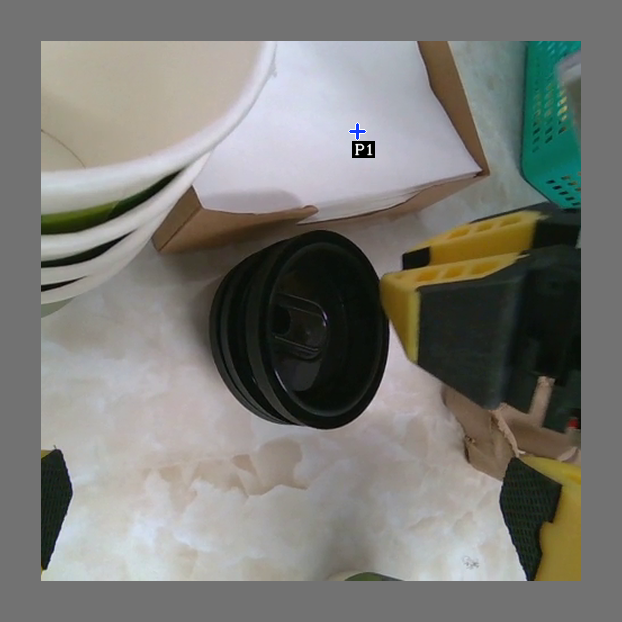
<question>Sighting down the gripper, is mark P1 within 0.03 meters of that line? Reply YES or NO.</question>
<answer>NO.</answer>
